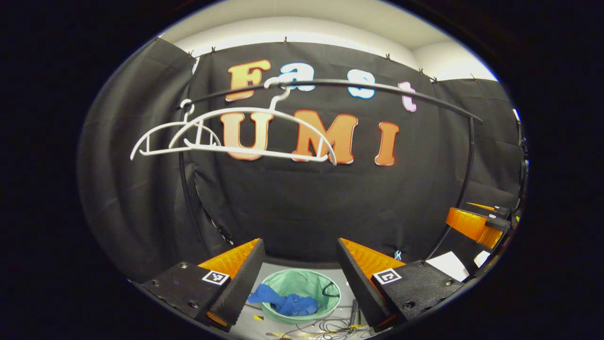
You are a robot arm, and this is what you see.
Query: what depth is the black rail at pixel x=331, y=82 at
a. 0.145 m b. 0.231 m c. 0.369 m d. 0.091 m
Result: b.
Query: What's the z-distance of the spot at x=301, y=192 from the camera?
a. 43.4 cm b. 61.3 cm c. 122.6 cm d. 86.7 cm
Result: d.
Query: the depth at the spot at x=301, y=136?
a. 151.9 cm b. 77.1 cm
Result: b.
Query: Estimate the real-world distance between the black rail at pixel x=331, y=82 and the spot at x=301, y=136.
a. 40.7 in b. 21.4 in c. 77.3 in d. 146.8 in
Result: b.
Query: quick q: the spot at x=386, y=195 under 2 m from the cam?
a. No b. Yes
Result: b.
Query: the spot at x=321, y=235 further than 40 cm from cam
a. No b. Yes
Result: b.
